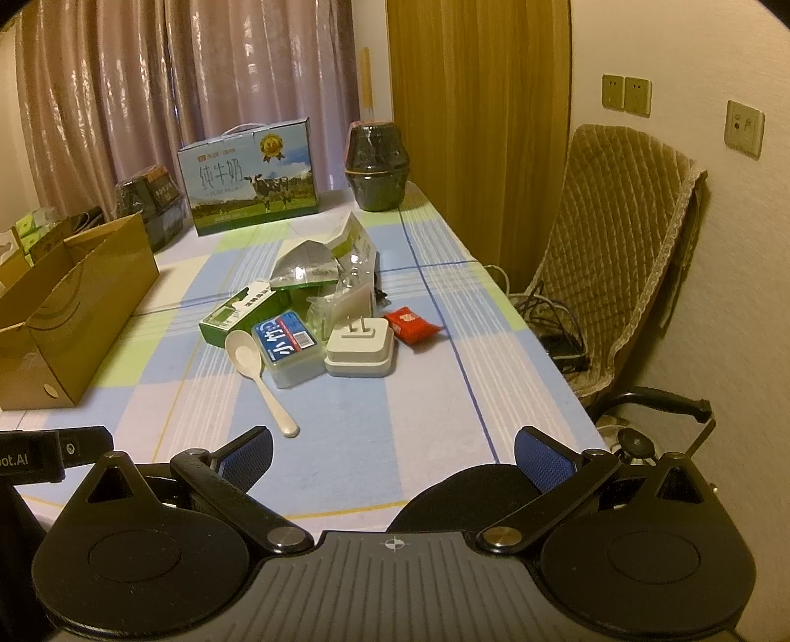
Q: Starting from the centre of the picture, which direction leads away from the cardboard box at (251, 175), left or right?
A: Right
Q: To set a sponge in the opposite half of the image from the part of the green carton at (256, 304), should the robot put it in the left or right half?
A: Right
